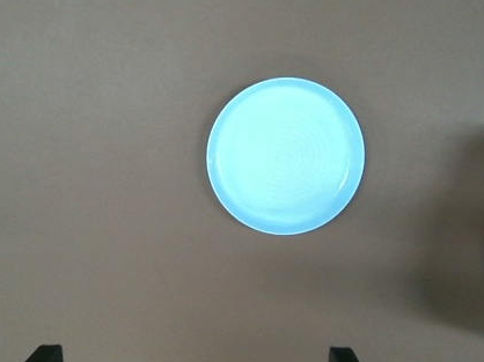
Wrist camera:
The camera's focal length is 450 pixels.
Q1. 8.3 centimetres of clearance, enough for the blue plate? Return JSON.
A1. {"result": false}

